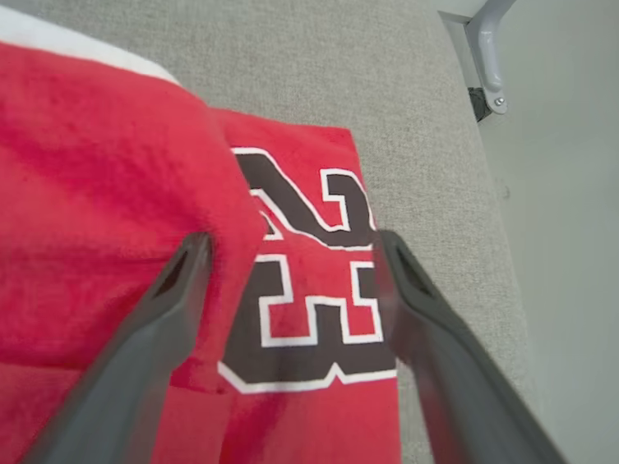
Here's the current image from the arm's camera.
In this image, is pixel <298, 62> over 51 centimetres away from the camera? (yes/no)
no
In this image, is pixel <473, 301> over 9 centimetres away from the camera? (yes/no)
yes
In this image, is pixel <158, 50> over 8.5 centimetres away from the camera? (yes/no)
yes
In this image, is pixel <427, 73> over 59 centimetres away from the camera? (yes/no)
no
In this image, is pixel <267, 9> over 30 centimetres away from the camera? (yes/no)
no
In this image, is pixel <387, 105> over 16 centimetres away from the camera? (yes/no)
yes
